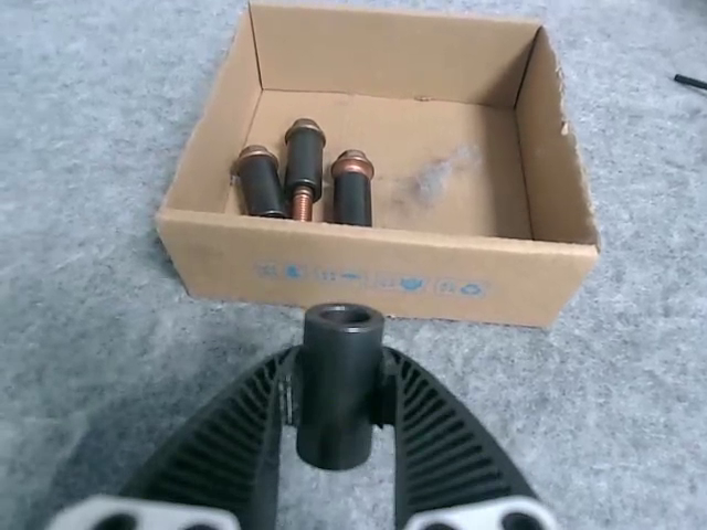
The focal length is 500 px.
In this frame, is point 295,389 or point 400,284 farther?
point 400,284

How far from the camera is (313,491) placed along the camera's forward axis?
0.546ft

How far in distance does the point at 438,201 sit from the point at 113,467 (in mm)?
174

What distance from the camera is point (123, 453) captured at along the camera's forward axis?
171 mm

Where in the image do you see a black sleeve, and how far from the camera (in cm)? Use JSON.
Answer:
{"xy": [339, 366], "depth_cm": 11.4}

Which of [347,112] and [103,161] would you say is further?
[347,112]

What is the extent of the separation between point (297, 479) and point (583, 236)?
13.2cm

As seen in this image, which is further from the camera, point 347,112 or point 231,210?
point 347,112

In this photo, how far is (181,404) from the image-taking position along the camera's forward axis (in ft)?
0.59

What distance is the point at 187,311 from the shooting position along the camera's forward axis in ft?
0.67

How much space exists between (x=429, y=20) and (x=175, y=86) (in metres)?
0.15

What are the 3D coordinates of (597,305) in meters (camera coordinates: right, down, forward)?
(0.099, 0.017, 0.214)

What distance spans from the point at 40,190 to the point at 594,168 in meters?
0.28

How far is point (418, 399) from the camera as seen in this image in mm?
106

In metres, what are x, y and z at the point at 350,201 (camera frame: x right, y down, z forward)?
(-0.007, -0.029, 0.222)

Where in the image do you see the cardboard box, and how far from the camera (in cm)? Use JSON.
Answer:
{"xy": [376, 282], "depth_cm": 18.6}

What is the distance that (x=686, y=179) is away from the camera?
263 millimetres

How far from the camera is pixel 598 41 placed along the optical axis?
0.34m

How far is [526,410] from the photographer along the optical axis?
184 mm
